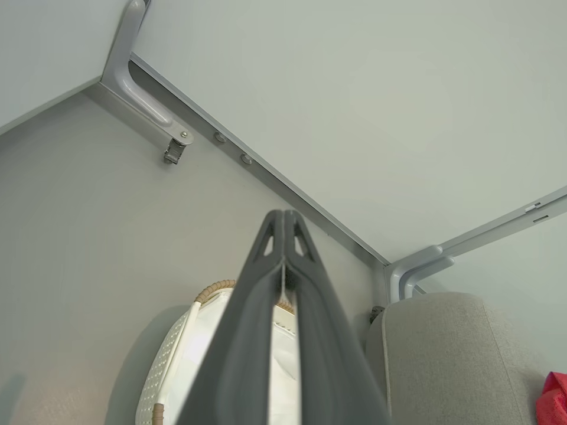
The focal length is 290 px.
how far apart the surface at [492, 139] and the surface at [144, 303]
Answer in centimetres. Tell me briefly.
Answer: 75.4 cm or so.
Depth reading at the surface at [492, 139] (centimetres)? Tell me briefly.
Answer: Close to 61.0 cm.
Range to the surface at [427, 23] (centimetres)? Tell me briefly.
Answer: Estimated at 48.9 cm.
Quick one: depth of the surface at [170, 258] (centimetres)? Tell me briefly.
Answer: Roughly 54.0 cm.
Which is at a greater distance from the camera, the surface at [430, 338] or the surface at [235, 188]? Tell me briefly.
Answer: The surface at [235, 188], it's more distant.
Distance from the surface at [235, 188] to the surface at [170, 258] (centimetres)? Tell me briefly.
Answer: Roughly 26.7 cm.
Between the surface at [144, 303] and the surface at [507, 202], which is further from where the shot was taken? Tell me briefly.
Answer: The more distant is the surface at [507, 202].
